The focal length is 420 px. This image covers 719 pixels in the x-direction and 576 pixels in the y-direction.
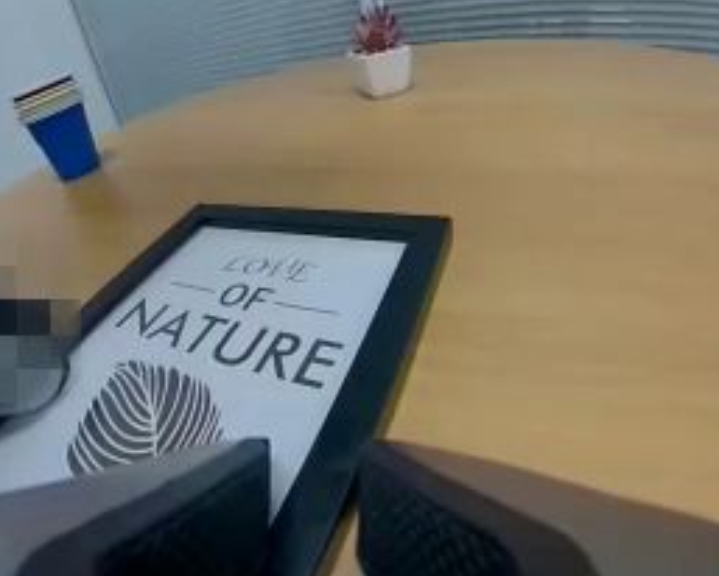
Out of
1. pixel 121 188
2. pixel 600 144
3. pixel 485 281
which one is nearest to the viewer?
pixel 485 281

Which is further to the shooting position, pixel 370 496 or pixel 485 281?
pixel 485 281

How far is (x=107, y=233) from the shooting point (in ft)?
0.865

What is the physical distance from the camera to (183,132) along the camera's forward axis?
42.8 centimetres

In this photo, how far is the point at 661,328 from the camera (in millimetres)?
144

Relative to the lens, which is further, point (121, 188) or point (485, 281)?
point (121, 188)

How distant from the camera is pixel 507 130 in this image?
0.297m

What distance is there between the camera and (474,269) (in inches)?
7.24

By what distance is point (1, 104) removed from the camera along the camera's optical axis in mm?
1034

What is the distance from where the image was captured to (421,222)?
199mm

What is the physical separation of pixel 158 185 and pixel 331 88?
25.2 centimetres

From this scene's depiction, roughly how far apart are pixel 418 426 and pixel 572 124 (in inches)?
10.59

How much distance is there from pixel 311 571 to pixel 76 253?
0.248 m

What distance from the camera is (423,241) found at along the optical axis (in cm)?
18.7

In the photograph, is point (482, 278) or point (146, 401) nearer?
point (146, 401)

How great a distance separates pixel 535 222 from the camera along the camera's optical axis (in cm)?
20.4

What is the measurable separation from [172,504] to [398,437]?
72mm

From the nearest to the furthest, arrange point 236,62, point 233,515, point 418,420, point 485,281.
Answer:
point 233,515
point 418,420
point 485,281
point 236,62

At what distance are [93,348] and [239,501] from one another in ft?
0.352

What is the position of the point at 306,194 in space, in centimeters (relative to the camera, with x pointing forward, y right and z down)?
(26.1, -3.3, -5.9)

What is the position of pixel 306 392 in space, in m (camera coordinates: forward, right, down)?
(0.139, -0.017, 0.035)

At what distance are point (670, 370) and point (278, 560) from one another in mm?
136

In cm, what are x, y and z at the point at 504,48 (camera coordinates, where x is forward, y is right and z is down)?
(51.2, 20.6, -31.9)
